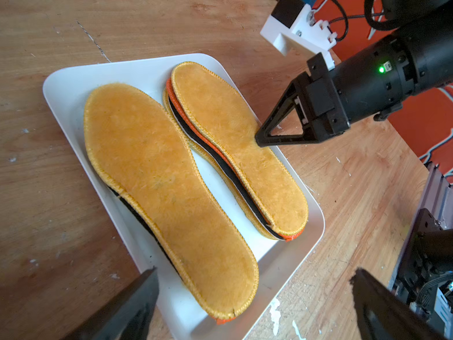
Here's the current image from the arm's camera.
Prompt: What forward distance along the tool axis separates the fingertips from the white tray near (69, 84) in cm?
Response: 13.2

Prompt: Where do I need to move, side to side and up and down, to be pointing at the white tray near (69, 84) in cm?
Response: 17.1 to the left, 7.1 up

